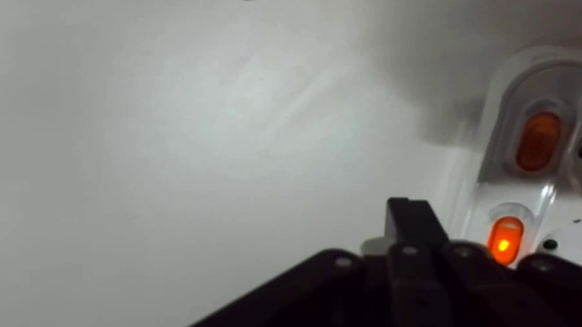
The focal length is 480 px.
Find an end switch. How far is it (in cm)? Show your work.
Pixel: (539, 141)
Edge pixels: (529, 171), (548, 111)
Span in pixels = √((548 − 529)² + (171 − 111)²) = 63 px
Physical span ≈ 2.4 cm
Distance = focal length × physical span ÷ span in pixels = 480 × 2.4 ÷ 63 = 18.3 cm
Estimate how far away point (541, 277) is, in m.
0.116
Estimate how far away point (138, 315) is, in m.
0.311
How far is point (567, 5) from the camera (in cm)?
18.8
